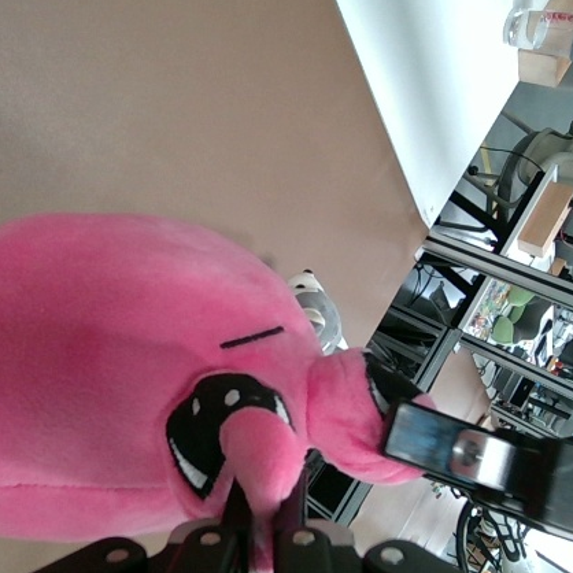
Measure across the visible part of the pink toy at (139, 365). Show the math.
Real size ~ 12.4 cm
Edges: (139, 215), (139, 532)
Size in pixels = 532 - 215 = 317 px
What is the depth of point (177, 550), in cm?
11.7
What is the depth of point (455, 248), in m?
1.128
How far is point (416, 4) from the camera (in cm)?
82.0
